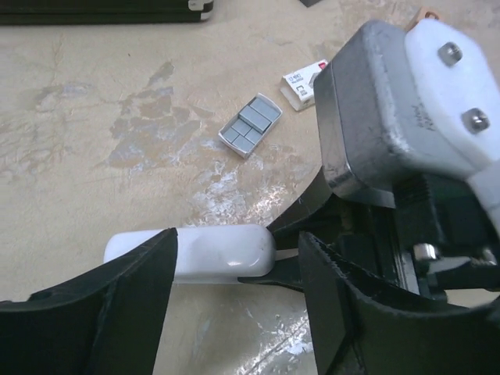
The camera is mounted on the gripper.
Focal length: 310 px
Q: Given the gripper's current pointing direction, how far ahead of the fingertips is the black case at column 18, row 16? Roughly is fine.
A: The black case at column 18, row 16 is 8 in ahead.
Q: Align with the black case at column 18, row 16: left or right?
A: Left, that's it.
